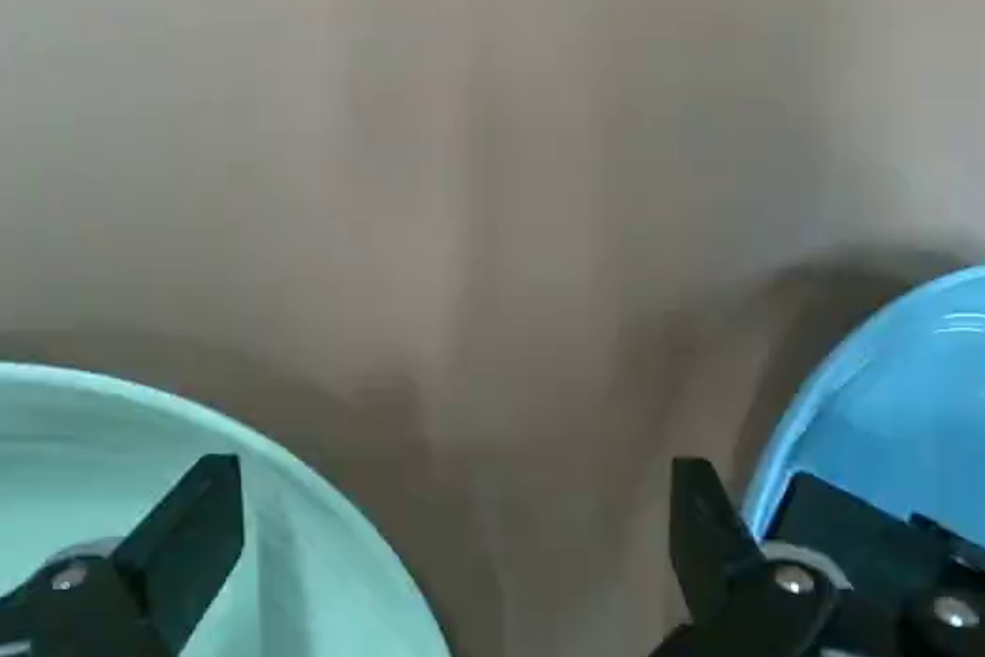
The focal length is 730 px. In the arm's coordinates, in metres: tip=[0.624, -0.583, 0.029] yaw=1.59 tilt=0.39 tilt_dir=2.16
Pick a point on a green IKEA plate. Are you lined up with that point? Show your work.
Green IKEA plate: pixel (27, 464)
Going straight down, the gripper lands at: (435, 443)
Error right in the picture ≈ -0.087 m
Error up in the picture ≈ 0.004 m
Picture right, in the arm's axes = (cos(yaw), sin(yaw)) = (cos(1.59), sin(1.59)) = (-0.019, 1.000)
Picture up, in the arm's axes = (-sin(yaw), cos(yaw)) = (-1.000, -0.019)
Move = error right × picture right + error up × picture up = -0.087 × (-0.019, 1.000) + 0.004 × (-1.000, -0.019) = (-0.002, -0.087) m
New position = tip + move = (0.624, -0.583) + (-0.002, -0.087) = (0.622, -0.670) m
Distance to move = √((-0.002)² + (-0.087)²) = 0.087 m
Lined up (within 0.02 m)? 0.087 ≥ 0.02, so no
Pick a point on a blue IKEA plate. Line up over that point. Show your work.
Blue IKEA plate: pixel (952, 413)
Going straight down, the gripper lands at: (435, 443)
Error right in the picture ≈ 0.157 m
Error up in the picture ≈ 0.000 m
Picture right, in the arm's axes = (cos(yaw), sin(yaw)) = (cos(1.59), sin(1.59)) = (-0.019, 1.000)
Picture up, in the arm's axes = (-sin(yaw), cos(yaw)) = (-1.000, -0.019)
Move = error right × picture right + error up × picture up = 0.157 × (-0.019, 1.000) + 0.000 × (-1.000, -0.019) = (-0.003, 0.157) m
New position = tip + move = (0.624, -0.583) + (-0.003, 0.157) = (0.621, -0.426) m
Distance to move = √((-0.003)² + 0.157²) = 0.157 m
Lined up before the move (within 0.02 m)? 0.157 ≥ 0.02, so no
